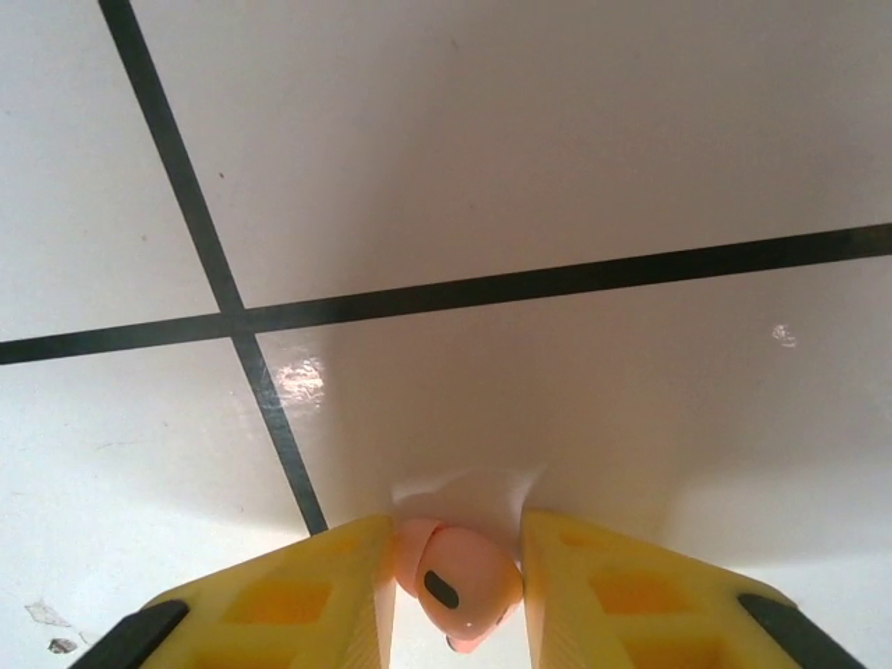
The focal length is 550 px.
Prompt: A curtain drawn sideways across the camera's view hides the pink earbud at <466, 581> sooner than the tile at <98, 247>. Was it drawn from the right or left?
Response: right

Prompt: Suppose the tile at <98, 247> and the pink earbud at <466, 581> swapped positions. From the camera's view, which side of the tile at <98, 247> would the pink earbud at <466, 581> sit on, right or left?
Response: left

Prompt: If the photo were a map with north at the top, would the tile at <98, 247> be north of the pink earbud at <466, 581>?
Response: yes

